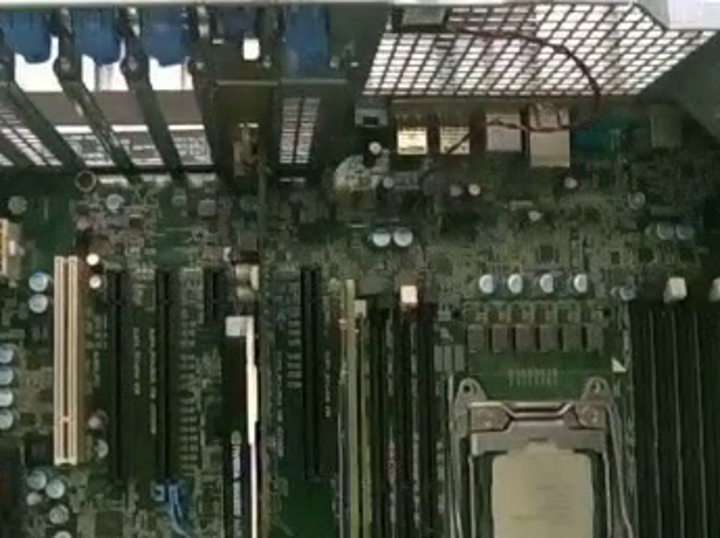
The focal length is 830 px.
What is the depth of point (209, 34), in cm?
24.4
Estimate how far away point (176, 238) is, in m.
0.36
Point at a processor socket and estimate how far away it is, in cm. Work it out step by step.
Pixel: (537, 520)
Edges: (451, 499), (625, 499)
Apparent size = 625 - 451 = 174 px
True size ≈ 7.5 cm
Distance = focal length · true size / apparent size = 830 · 7.5 / 174 = 35.8 cm
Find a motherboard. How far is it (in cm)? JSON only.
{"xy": [416, 384], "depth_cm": 35.5}
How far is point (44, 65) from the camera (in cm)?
24.9
